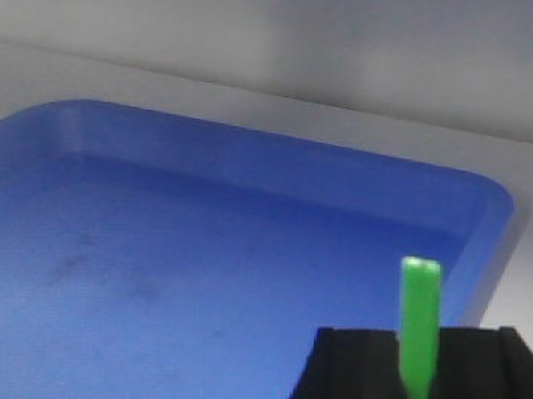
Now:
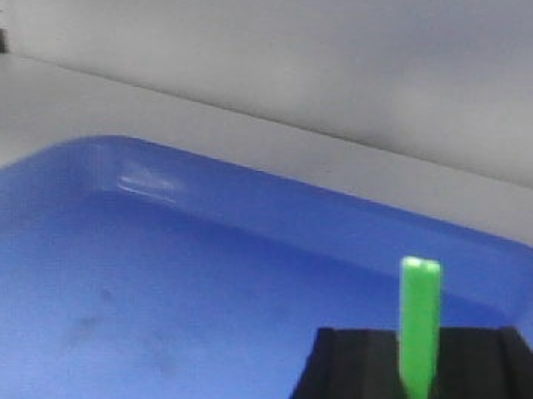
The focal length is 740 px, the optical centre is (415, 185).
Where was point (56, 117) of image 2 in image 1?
[20, 91]
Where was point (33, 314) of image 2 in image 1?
[18, 256]
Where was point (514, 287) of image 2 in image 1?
[467, 212]
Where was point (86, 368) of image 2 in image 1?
[74, 298]
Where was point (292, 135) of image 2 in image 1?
[253, 99]
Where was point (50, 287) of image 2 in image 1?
[32, 234]
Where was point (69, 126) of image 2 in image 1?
[34, 98]
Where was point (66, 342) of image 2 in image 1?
[53, 278]
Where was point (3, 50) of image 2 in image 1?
out of view
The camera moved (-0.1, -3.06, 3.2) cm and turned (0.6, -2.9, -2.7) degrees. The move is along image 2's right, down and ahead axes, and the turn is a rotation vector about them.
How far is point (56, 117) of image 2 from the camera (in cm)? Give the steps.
Match in image 1: (20, 91)
Lens distortion: small
Corrected for the turn = (20, 91) rotated by (-0.6, 2.9, 2.7) degrees = (72, 84)
Disparity in y = 84 − 117 = -33 px
Pixels from centre = 84 − 185 = -101 px
Depth = (focal length × move down − pixels from centre × move ahead) / disparity = (740 × (-3.06) − (-101) × 3.2) / (-33) = (-2264.4 − (-323.2)) / (-33) = -1941.2 / (-33) = 58.8 cm
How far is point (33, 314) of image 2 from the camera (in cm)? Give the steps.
Match in image 1: (18, 256)
Lens distortion: small
Corrected for the turn = (18, 256) rotated by (-0.6, 2.9, 2.7) degrees = (62, 244)
Disparity in y = 244 − 314 = -70 px
Pixels from centre = 244 − 185 = 59 px
Depth = (focal length × move down − pixels from centre × move ahead) / disparity = (740 × (-3.06) − 59 × 3.2) / (-70) = (-2264.4 − 188.8) / (-70) = -2453.2 / (-70) = 35.0 cm
